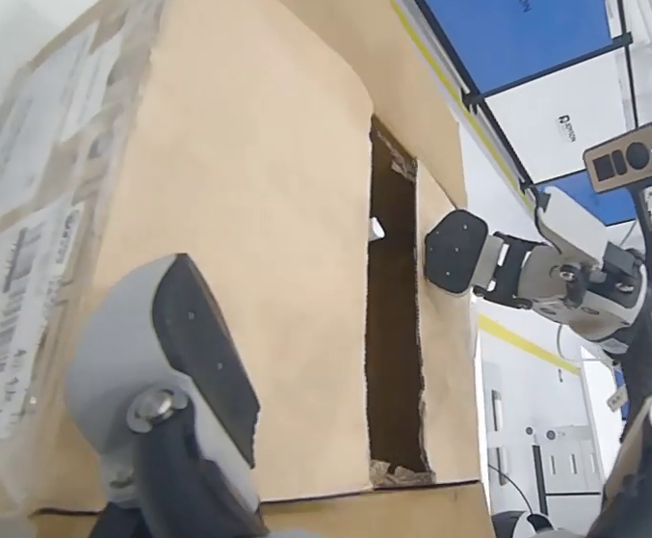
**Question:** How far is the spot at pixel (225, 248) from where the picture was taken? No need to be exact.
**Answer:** approximately 19 centimetres

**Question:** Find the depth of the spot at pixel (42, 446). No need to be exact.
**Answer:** approximately 14 centimetres

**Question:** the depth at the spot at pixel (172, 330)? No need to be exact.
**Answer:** approximately 9 centimetres

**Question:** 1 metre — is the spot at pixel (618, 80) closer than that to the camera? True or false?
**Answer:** false

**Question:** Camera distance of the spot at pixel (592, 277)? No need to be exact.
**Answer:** approximately 23 centimetres

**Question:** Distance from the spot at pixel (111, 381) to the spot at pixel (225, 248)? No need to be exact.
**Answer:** approximately 11 centimetres

